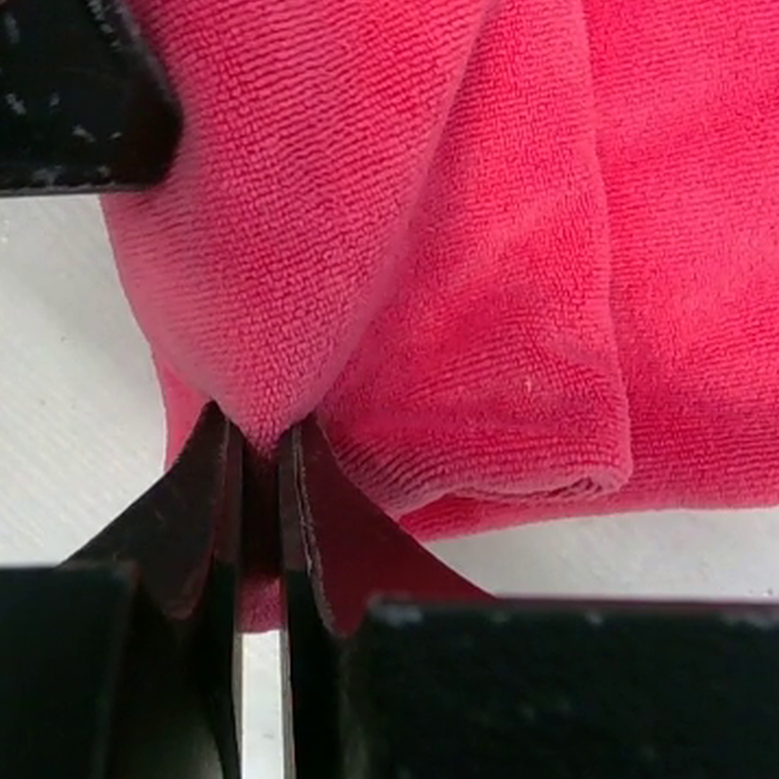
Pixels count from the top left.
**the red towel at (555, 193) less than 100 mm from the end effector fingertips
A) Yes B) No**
A

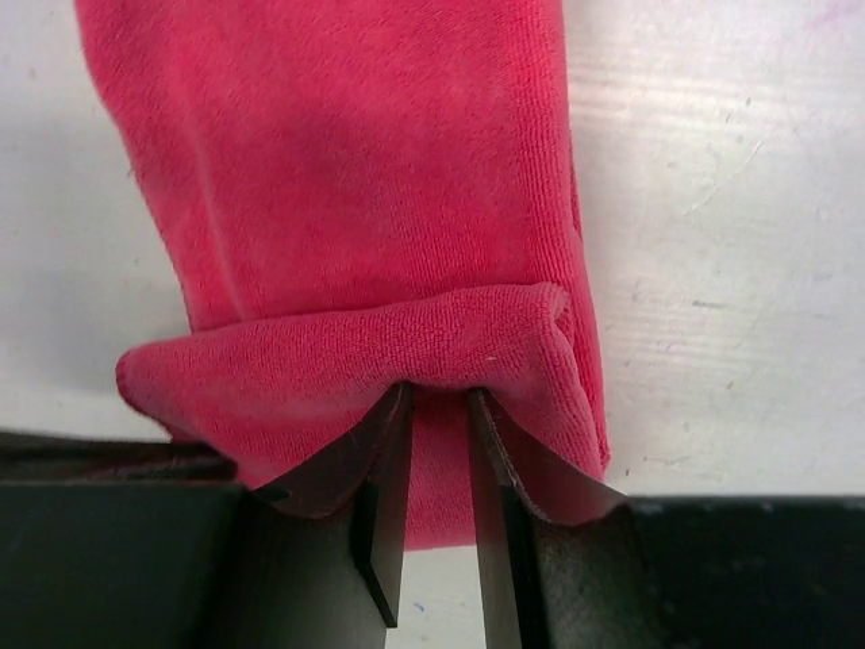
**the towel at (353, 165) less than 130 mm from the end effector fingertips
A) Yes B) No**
A

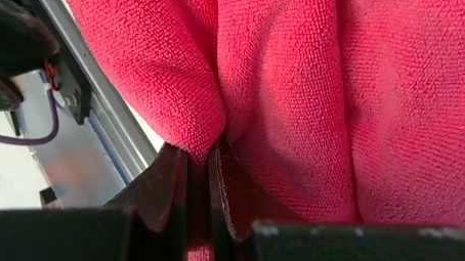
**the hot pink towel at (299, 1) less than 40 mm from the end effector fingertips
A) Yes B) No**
B

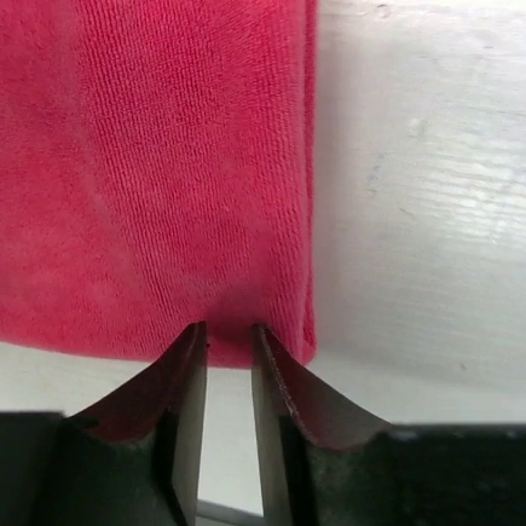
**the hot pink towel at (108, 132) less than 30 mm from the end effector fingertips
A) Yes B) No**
B

